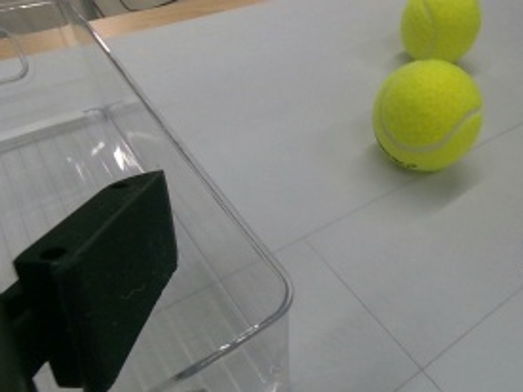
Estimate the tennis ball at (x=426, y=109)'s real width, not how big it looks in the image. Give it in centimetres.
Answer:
About 6.2 cm.
